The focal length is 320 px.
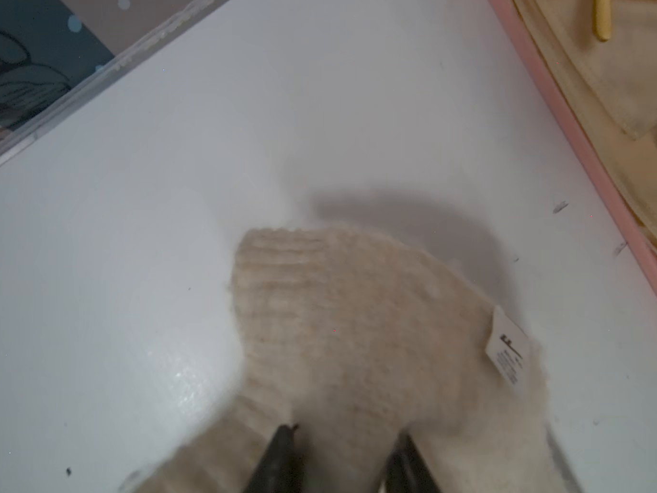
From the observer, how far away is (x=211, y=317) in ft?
0.581

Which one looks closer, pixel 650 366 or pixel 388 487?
pixel 388 487

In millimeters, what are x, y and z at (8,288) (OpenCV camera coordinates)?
(-174, 22, 180)

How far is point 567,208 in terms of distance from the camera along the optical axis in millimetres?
179

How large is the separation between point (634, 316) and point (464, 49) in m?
0.171

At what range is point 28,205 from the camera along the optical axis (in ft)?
0.603

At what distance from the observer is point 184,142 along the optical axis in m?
0.185

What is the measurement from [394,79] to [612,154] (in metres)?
0.126

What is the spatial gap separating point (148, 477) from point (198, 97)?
196mm

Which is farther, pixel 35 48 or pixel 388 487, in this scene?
pixel 35 48

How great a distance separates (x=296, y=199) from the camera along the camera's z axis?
0.182m

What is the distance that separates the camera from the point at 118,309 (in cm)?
17.8

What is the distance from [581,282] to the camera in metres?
0.175

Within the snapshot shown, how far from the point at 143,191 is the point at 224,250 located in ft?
0.180

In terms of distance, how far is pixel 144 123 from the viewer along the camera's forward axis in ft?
0.612

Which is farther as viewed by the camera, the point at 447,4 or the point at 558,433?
the point at 447,4

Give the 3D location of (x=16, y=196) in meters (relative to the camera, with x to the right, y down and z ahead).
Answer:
(-0.172, -0.026, 0.184)
